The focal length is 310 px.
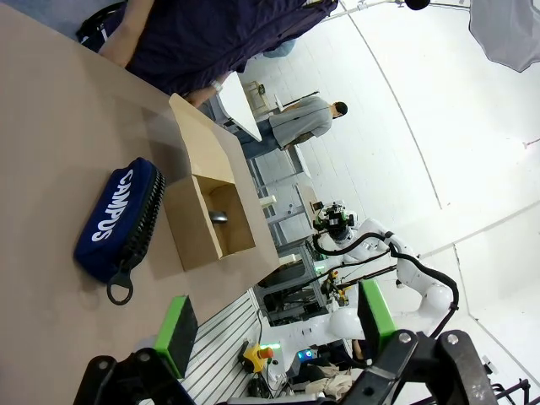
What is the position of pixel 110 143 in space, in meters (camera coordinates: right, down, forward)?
(-0.294, -0.118, 0.501)

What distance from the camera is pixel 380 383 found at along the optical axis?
0.258 feet

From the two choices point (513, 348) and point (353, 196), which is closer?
point (513, 348)

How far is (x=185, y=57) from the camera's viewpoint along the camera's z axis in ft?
2.371

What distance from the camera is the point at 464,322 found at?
11.449ft

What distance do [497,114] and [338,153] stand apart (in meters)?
2.467

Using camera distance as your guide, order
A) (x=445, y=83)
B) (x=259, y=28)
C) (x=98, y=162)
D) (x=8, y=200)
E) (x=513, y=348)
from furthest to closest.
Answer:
(x=445, y=83), (x=513, y=348), (x=259, y=28), (x=98, y=162), (x=8, y=200)

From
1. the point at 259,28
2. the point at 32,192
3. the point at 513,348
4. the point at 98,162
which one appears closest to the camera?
the point at 32,192

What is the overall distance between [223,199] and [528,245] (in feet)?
14.961

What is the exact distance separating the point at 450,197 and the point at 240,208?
3.827m

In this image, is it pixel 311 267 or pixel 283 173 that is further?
pixel 283 173

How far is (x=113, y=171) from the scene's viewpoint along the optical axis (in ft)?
1.580

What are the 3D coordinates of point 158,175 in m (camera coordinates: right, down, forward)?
(-0.173, -0.048, 0.449)

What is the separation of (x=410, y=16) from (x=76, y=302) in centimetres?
508.9

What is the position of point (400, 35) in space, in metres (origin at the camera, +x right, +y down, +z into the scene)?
(1.916, -2.527, 3.746)

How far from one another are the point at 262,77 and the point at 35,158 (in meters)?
4.558

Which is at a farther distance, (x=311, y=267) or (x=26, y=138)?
(x=311, y=267)

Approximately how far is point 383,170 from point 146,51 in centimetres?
377.8

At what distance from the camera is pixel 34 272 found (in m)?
0.282

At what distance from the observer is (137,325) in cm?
42.3

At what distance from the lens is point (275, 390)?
1.014 m

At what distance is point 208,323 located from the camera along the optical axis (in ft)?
2.756

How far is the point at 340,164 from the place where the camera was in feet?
13.560
